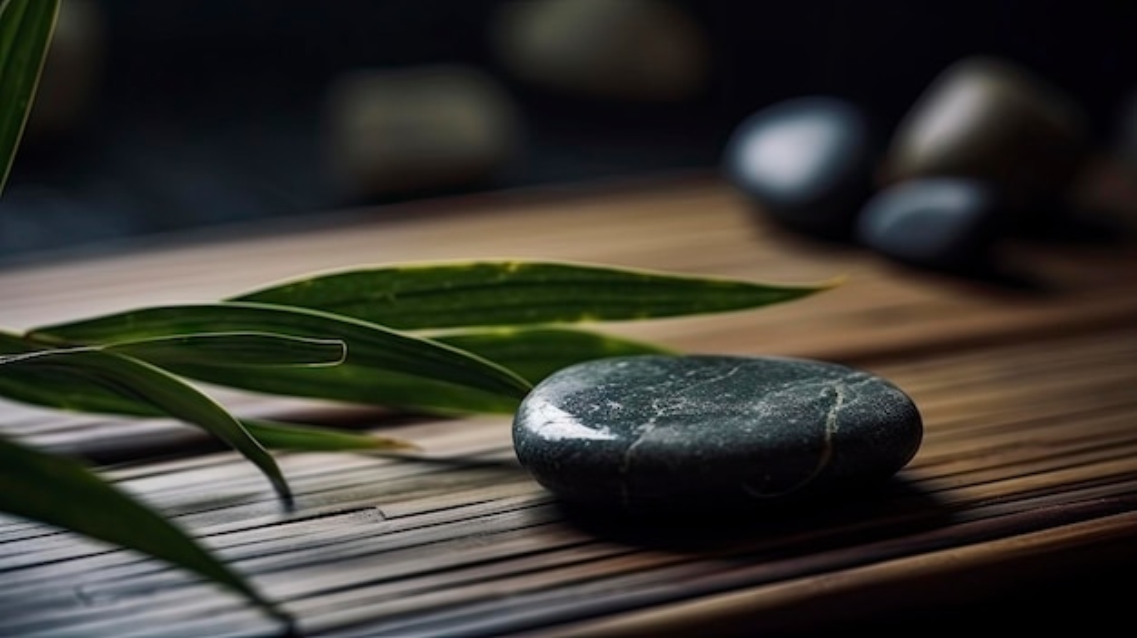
The longest side of the smooth river pebble located at (712, 431) is approximately 8 cm.
Taking its longest dimension, the green bamboo leaf located at (520, 293) measures about 12 cm.
Measured point to point, the blurred stone in background located at (992, 131) and the green bamboo leaf located at (520, 293) are 26 cm apart.
The green bamboo leaf located at (520, 293) is at a depth of 57 cm.
Of the blurred stone in background located at (992, 131) and the smooth river pebble located at (712, 431), the one in front from the camera's view is the smooth river pebble.
